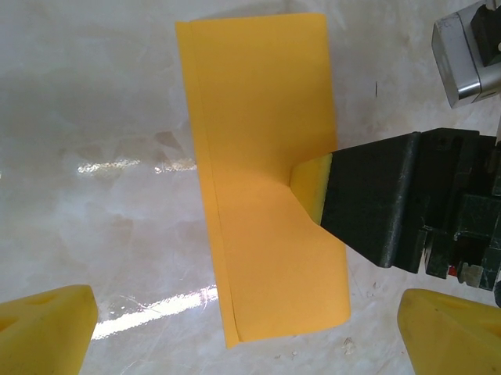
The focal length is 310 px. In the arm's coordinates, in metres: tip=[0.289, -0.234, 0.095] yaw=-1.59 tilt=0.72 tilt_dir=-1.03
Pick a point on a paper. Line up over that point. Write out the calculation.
Paper: at (256, 72)
Spot straight below the gripper: (154, 243)
Offset right in the image ≈ 0.062 m
Offset up in the image ≈ 0.095 m
Image right, in the arm's axes = (cos(yaw), sin(yaw)) = (cos(-1.59), sin(-1.59)) = (-0.019, -1.000)
Image up, in the arm's axes = (-sin(yaw), cos(yaw)) = (1.000, -0.019)
Move = offset right × image right + offset up × image up = 0.062 × (-0.019, -1.000) + 0.095 × (1.000, -0.019) = (0.094, -0.064) m
Target = tip + move = (0.289, -0.234) + (0.094, -0.064) = (0.383, -0.298) m
Length of the move = √(0.094² + (-0.064)²) = 0.114 m
Lined up already (within 0.02 m)? 0.114 ≥ 0.02, so no
